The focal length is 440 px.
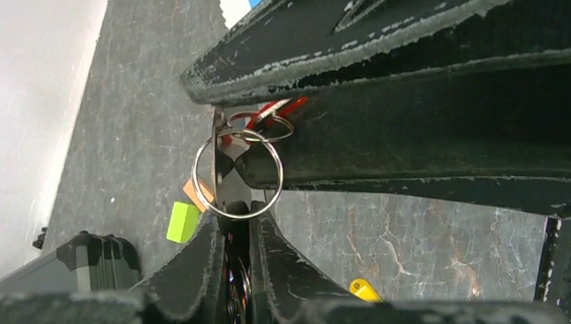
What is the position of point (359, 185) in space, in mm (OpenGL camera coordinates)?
(18, -6, -111)

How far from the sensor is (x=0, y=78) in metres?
0.649

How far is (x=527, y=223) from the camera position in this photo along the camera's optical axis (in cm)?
39.8

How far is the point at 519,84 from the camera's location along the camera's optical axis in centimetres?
10.3

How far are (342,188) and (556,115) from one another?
1.92 inches

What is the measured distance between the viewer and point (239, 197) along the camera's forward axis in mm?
122

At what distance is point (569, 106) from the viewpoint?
9.7 centimetres

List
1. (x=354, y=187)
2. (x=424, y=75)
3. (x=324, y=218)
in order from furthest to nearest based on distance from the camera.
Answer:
(x=324, y=218) > (x=354, y=187) > (x=424, y=75)

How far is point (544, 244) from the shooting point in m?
0.390

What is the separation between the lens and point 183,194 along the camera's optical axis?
589 mm

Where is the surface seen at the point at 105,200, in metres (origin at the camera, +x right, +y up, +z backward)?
(-0.283, -0.061, -0.664)

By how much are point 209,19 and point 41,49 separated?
1.014 feet

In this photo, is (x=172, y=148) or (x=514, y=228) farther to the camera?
(x=172, y=148)

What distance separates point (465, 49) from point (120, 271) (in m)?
0.569

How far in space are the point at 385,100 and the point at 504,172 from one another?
3.3 centimetres

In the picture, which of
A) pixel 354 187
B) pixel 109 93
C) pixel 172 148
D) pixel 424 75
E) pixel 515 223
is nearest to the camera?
pixel 424 75

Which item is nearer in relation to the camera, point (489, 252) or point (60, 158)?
point (489, 252)

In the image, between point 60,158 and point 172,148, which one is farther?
point 60,158

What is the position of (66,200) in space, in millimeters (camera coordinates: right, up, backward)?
(-373, -66, -711)

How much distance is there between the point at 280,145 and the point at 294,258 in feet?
0.113

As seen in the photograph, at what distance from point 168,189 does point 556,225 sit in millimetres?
448

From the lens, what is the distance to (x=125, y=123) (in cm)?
67.4

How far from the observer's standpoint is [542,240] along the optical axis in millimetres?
391
